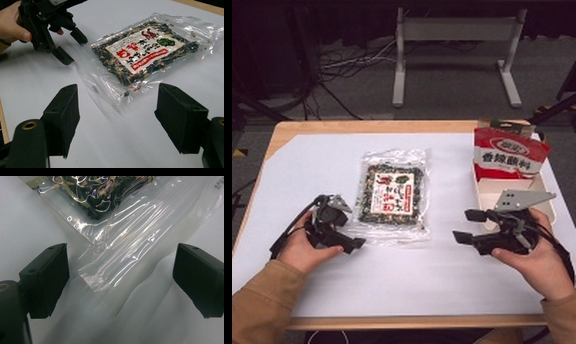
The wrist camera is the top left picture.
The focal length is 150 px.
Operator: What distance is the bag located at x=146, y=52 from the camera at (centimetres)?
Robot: I'd say 28.8 centimetres.
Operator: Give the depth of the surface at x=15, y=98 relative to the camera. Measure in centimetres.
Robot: Its depth is about 27.6 centimetres.
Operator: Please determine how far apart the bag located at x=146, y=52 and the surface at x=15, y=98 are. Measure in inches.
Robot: Straight line: 10.2 inches.
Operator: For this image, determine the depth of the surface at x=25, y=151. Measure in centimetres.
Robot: That's 5.1 centimetres.
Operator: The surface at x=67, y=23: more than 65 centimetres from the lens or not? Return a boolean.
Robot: false
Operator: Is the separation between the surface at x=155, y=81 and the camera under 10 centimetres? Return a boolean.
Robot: false
